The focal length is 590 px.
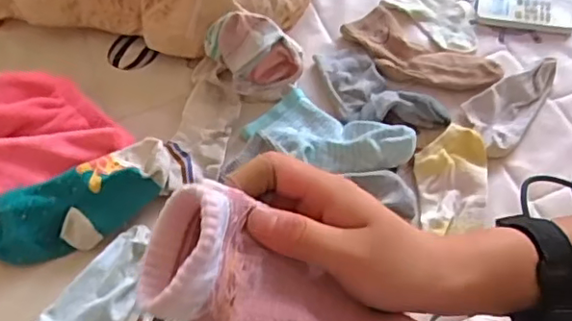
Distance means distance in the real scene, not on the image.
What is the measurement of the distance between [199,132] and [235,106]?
5.7 cm

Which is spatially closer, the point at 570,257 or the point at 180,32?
the point at 570,257

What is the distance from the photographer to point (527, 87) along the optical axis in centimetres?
70.9

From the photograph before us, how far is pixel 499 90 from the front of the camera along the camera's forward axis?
2.299 feet

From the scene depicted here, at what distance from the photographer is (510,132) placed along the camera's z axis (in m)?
0.687

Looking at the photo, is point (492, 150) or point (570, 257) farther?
point (492, 150)

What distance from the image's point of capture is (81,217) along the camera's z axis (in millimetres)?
636

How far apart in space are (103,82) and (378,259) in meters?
0.618

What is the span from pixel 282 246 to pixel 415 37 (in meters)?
0.567

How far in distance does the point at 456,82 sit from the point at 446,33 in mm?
100

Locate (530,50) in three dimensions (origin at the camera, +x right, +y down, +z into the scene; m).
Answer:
(0.324, -0.146, 0.758)

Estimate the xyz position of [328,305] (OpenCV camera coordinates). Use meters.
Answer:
(0.021, 0.070, 0.288)

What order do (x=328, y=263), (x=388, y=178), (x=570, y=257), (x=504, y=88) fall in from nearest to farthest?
(x=328, y=263) < (x=570, y=257) < (x=388, y=178) < (x=504, y=88)

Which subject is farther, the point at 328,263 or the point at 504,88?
the point at 504,88

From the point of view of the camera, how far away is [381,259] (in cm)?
28.1

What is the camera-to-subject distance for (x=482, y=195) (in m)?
0.635

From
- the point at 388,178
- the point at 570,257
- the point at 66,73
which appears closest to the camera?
the point at 570,257

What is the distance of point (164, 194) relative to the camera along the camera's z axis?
2.176 feet

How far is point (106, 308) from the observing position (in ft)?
1.947

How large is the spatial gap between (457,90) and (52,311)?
0.511 metres

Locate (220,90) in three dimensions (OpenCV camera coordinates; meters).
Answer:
(-0.078, -0.085, 0.719)

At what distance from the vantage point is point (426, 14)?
31.64 inches

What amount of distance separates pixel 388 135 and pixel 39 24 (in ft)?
1.608
